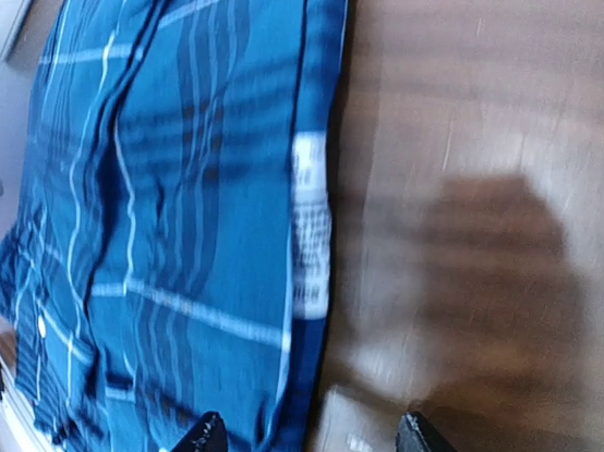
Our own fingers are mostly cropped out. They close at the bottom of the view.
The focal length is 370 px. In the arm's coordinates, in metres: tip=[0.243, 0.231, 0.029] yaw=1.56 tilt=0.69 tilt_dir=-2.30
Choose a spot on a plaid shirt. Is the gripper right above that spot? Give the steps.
Plaid shirt: at (156, 276)
Where the gripper would land: (345, 408)
Offset right in the image ≈ -0.071 m
Offset up in the image ≈ 0.041 m
Image right, in the arm's axes = (cos(yaw), sin(yaw)) = (cos(1.56), sin(1.56)) = (0.011, 1.000)
Image up, in the arm's axes = (-sin(yaw), cos(yaw)) = (-1.000, 0.011)
Move = offset right × image right + offset up × image up = -0.071 × (0.011, 1.000) + 0.041 × (-1.000, 0.011) = (-0.042, -0.071) m
Goal = tip + move = (0.243, 0.231) + (-0.042, -0.071) = (0.201, 0.160) m
Length of the move = √((-0.042)² + (-0.071)²) = 0.082 m
Lined up (within 0.02 m)? 0.082 ≥ 0.02, so no
